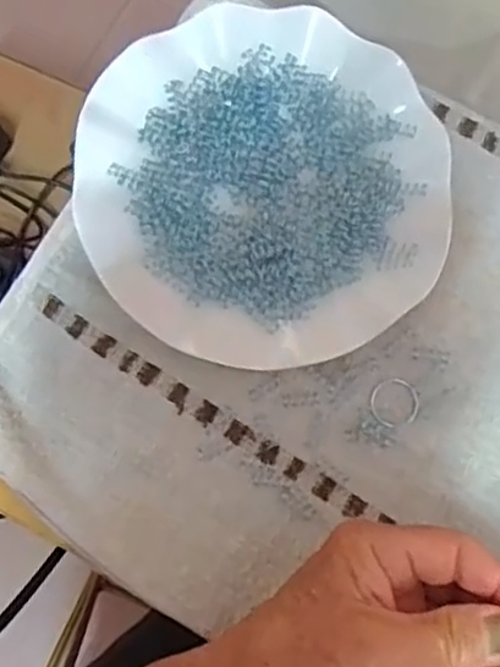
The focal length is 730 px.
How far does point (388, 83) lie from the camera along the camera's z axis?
375mm

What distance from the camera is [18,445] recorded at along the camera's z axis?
359mm

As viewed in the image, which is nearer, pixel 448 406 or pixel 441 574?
pixel 441 574

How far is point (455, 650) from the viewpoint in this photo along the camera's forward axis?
281 mm

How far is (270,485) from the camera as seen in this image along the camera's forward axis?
0.364 meters

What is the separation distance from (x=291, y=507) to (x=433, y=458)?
7.6 cm

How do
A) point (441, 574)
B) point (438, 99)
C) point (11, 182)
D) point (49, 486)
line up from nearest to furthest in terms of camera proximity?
point (441, 574) < point (49, 486) < point (438, 99) < point (11, 182)

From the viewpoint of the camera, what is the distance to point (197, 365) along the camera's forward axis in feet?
1.211

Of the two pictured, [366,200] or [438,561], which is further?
[366,200]

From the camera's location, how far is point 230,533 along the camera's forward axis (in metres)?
0.362

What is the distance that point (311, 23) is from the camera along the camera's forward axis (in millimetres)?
380

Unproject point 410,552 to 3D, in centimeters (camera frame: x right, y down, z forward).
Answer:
(6.6, 9.1, 30.1)

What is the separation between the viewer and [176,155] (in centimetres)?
37.7

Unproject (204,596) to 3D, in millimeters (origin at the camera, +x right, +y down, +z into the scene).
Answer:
(-22, 127, 358)

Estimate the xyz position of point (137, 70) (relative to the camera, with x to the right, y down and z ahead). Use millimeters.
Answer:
(-57, -133, 371)

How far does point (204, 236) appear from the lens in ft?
1.219

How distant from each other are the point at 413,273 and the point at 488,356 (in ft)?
0.202

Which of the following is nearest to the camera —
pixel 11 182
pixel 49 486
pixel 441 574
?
pixel 441 574

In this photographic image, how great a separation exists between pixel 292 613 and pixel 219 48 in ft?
0.903

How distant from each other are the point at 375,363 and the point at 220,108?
15.5 centimetres

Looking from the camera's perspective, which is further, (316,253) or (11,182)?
(11,182)

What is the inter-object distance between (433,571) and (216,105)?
248 millimetres

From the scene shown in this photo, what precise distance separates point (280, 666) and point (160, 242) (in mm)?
200
